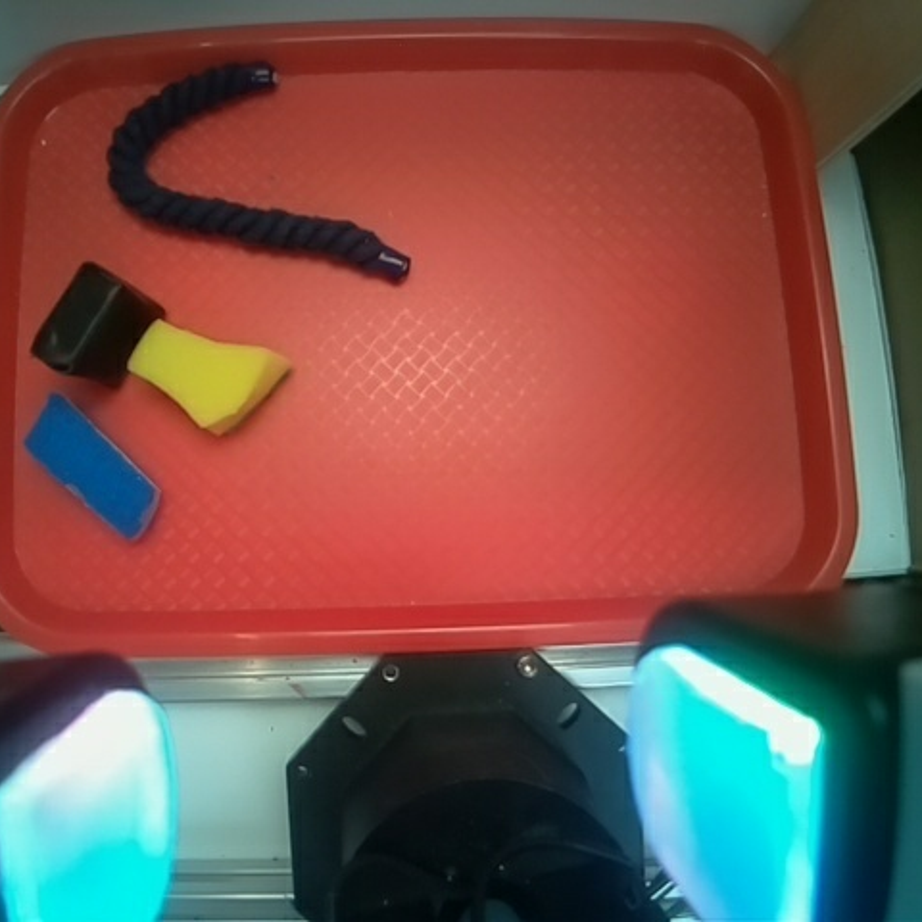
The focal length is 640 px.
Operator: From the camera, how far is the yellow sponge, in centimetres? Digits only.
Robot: 27.3
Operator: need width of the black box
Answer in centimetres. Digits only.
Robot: 3.5
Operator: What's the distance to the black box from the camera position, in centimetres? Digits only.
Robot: 26.0
